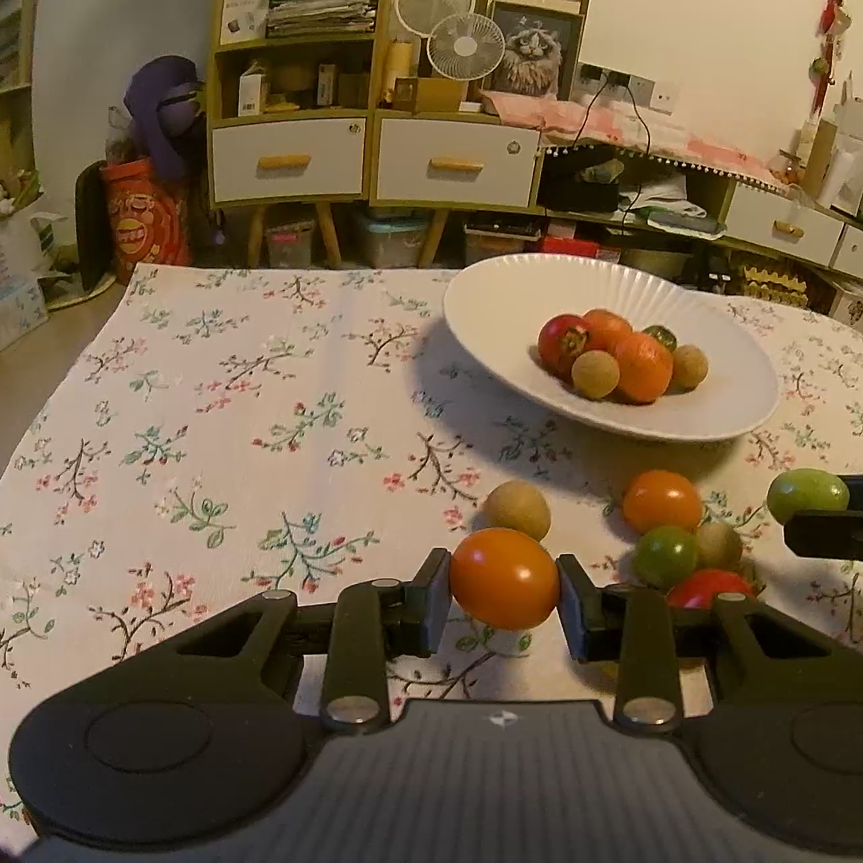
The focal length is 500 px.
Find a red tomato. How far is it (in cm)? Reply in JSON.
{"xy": [564, 338], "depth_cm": 27.4}
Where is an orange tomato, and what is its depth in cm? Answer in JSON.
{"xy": [504, 578], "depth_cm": 13.6}
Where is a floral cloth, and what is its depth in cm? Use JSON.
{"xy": [261, 429], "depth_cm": 23.8}
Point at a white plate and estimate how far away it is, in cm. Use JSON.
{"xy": [496, 304], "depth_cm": 31.3}
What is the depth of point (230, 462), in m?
0.219
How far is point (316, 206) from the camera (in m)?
1.035
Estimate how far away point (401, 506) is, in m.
0.219
